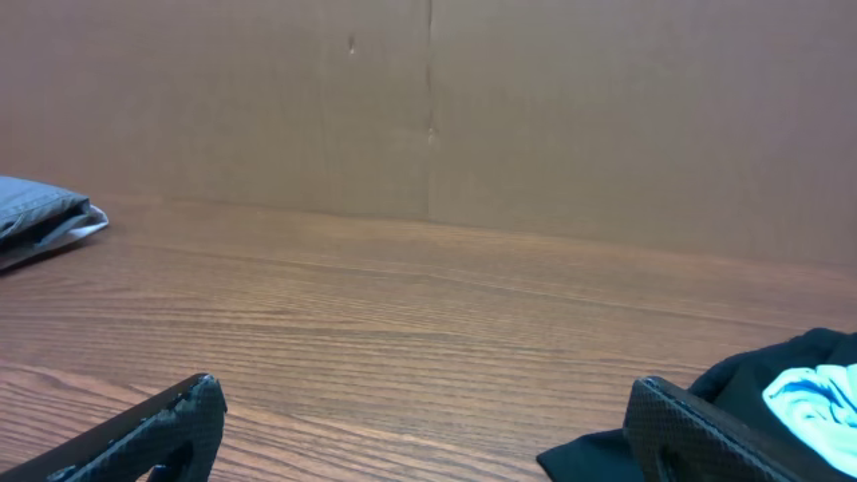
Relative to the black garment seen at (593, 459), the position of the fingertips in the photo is higher.
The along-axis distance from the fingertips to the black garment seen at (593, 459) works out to 5.1in.
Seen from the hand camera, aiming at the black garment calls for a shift down.
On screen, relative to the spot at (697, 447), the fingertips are higher.
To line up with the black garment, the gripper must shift right.
